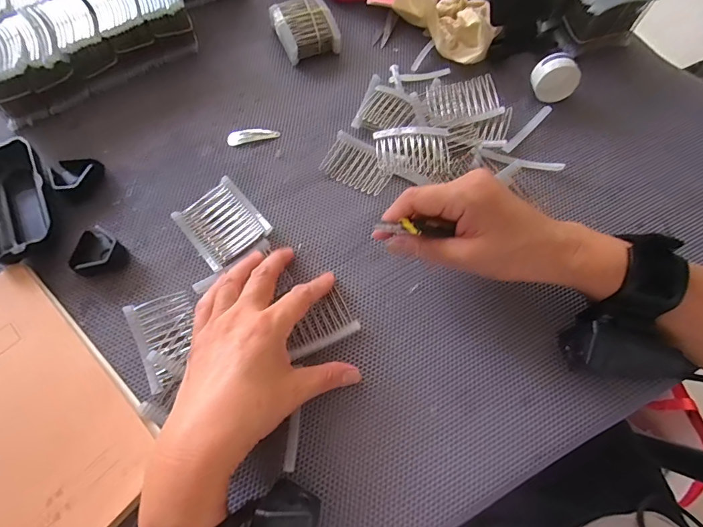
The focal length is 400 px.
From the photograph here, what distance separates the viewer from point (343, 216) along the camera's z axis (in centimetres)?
33.6

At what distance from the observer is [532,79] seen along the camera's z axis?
0.371m

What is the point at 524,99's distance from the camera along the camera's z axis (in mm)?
381

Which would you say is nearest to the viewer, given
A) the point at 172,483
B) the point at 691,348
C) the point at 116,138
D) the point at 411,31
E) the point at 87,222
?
the point at 172,483

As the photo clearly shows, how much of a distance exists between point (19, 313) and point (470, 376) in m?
0.339

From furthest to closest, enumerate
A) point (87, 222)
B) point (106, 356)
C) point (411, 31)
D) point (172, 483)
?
point (411, 31) > point (87, 222) > point (106, 356) > point (172, 483)

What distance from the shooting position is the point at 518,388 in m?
0.295

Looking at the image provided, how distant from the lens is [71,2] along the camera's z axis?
1.199ft

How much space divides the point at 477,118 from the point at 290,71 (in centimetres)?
19.2

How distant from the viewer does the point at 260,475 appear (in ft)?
0.842

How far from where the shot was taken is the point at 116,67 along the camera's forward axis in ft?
1.259

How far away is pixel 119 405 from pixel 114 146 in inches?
9.39

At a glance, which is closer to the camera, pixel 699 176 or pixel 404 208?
pixel 404 208

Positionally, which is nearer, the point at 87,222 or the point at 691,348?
the point at 691,348

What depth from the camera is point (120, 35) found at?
0.366 meters

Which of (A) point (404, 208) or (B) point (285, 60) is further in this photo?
(B) point (285, 60)

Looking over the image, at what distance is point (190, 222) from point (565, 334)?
29.5cm

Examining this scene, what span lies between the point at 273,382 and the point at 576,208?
44.5 centimetres

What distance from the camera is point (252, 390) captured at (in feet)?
0.716

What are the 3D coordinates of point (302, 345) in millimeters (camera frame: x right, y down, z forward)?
(-35, 60, 288)

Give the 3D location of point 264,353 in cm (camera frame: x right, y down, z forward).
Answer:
(-5.1, 5.3, 23.2)

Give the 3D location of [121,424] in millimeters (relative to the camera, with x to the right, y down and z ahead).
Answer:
(-149, 105, 258)

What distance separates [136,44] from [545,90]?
1.272 ft
